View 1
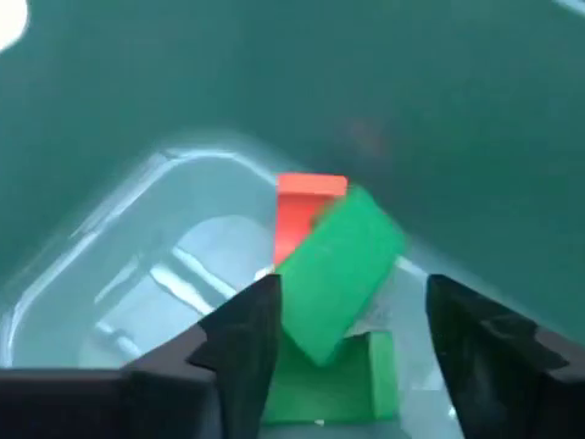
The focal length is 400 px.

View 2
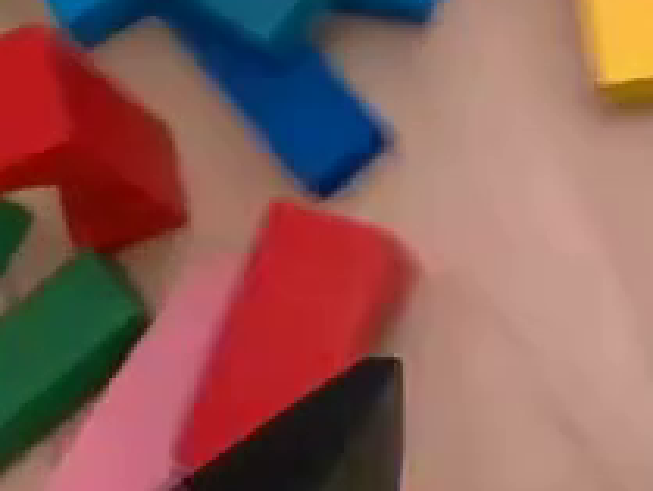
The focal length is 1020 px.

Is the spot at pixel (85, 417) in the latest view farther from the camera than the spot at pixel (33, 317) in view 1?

yes

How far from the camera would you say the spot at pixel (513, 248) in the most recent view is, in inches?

9.5 inches

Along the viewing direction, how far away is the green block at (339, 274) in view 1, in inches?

5.0 inches

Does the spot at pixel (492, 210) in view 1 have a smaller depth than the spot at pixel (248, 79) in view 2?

yes

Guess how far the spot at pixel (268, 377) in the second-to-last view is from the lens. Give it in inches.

3.6 inches

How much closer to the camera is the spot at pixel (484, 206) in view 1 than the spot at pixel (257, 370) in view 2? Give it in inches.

2.7 inches

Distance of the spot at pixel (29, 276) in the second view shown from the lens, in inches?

10.8 inches

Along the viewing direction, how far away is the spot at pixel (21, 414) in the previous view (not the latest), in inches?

1.5 inches

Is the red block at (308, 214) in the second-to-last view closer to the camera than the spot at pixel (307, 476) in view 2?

no

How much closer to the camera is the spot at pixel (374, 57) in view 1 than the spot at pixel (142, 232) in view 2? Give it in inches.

4.9 inches

